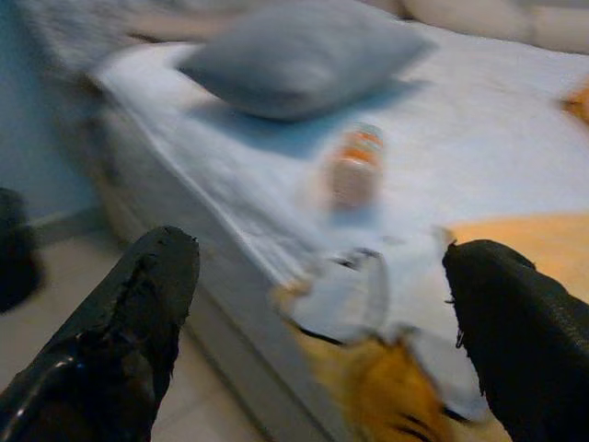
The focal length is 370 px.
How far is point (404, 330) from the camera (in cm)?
28.3
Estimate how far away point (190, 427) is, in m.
0.781
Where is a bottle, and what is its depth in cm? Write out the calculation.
Position in the image: (356, 169)
Endpoints: (334, 163), (381, 168)
Apparent size = sqrt((381 - 334)**2 + (168 - 163)**2) = 47 px
True size ~ 4.8 cm
Depth = focal length * true size / apparent size = 370 * 4.8 / 47 = 37.8 cm
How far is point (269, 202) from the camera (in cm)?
44.5
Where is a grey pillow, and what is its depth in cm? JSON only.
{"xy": [295, 60], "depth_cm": 44.2}
